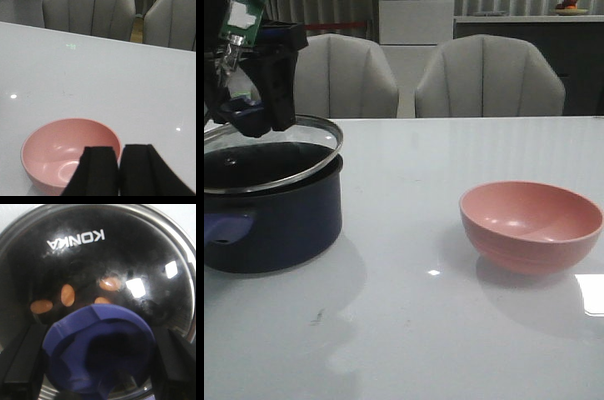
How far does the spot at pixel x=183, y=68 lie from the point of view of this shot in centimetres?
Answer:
73.8
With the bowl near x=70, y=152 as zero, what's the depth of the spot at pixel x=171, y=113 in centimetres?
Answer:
13.2
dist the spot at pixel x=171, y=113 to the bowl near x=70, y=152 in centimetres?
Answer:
23.9
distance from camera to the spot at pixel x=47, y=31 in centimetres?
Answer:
95.7
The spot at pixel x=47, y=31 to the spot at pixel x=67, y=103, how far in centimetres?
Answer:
47.8
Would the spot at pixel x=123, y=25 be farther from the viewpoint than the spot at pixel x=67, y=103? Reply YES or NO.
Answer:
YES
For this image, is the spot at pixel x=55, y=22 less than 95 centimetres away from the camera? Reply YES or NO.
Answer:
NO
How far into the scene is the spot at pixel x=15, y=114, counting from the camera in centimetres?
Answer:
52.6
